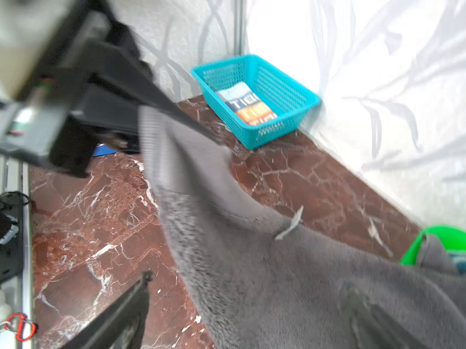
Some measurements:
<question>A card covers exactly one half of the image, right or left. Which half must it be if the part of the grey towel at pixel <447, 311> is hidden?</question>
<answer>right</answer>
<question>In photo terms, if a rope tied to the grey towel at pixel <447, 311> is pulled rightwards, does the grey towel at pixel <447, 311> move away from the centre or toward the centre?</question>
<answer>away from the centre</answer>
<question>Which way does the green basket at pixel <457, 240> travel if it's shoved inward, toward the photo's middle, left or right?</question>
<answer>left</answer>
